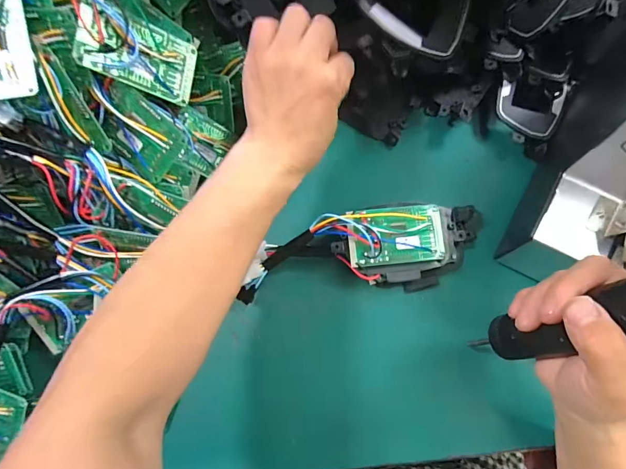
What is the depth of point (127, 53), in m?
0.265
